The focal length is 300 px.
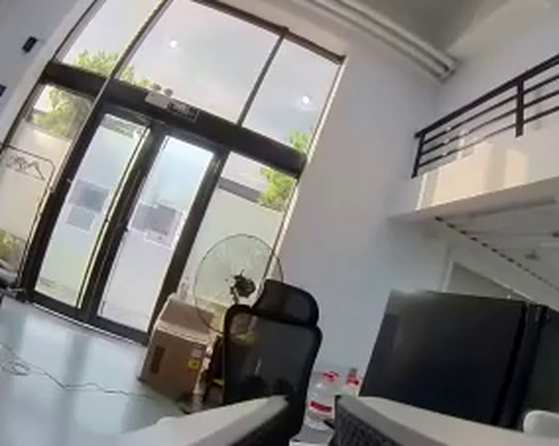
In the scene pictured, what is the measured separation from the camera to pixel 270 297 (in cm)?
125.3

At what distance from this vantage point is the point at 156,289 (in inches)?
122.40

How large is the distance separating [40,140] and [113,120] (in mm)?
887

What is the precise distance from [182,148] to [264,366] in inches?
112.75

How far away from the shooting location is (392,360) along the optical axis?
583 millimetres

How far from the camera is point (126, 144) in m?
3.24

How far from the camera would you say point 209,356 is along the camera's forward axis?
2512 millimetres

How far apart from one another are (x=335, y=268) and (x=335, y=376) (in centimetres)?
118.9

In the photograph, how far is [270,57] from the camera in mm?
3747

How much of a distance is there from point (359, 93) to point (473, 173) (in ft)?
6.60

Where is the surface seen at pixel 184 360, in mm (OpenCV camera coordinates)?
(-809, 1128, 2272)

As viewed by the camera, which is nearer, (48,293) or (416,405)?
(416,405)

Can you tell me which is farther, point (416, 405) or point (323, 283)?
point (323, 283)

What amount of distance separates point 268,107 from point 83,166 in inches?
90.00

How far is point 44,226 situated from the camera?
2.87 metres

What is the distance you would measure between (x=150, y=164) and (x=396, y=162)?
9.754 feet

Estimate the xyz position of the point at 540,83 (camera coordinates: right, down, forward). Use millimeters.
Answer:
(2205, -1277, 1920)

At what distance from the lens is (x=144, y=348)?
114.45 inches

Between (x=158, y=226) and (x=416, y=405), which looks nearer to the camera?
(x=416, y=405)

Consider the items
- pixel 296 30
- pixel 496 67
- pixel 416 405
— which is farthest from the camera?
pixel 296 30

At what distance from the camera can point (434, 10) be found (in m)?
3.71

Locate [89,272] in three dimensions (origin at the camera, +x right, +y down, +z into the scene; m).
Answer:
(-2.072, 0.499, 2.952)

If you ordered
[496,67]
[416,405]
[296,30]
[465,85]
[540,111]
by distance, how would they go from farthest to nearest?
[296,30]
[465,85]
[496,67]
[540,111]
[416,405]
